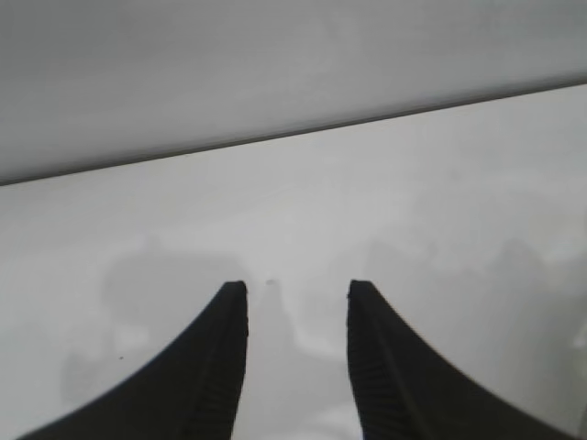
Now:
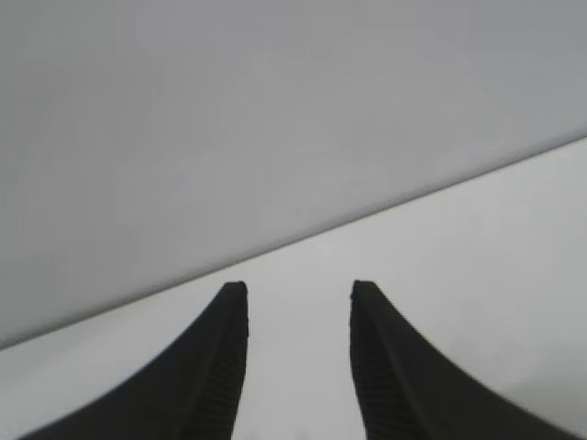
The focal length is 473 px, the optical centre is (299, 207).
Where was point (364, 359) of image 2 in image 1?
on the gripper
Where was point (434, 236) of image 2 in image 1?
[503, 154]
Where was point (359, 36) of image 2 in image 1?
out of view
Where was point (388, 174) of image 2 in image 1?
[476, 56]
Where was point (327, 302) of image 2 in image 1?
[347, 220]
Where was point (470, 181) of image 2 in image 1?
[567, 86]
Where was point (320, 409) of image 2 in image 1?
[316, 358]
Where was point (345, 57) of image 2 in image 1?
out of view
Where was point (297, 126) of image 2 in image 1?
out of view
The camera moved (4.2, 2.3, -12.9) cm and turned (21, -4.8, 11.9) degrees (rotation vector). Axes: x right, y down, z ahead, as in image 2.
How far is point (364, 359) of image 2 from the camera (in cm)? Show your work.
Same point in image 1: it moves with the camera, so can't triangulate
Depth by eye ≈ 10.3 cm
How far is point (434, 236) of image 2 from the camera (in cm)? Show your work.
Same point in image 1: (503, 154)
Lens distortion: small
With the camera's turn undone = (503, 154) rotated by (-21, 4.8, -11.9) degrees = (557, 282)
Shift in x = 557 - 434 = 123 px
Pixels from centre = 557 - 299 = 258 px
Depth = (focal length · move right - pixels from centre · move ahead) / shift = (473 · 4.2 - 258 · (-12.9)) / 123 = (1986.6 - (-3328.2)) / 123 = 5314.8 / 123 = 43.2 cm
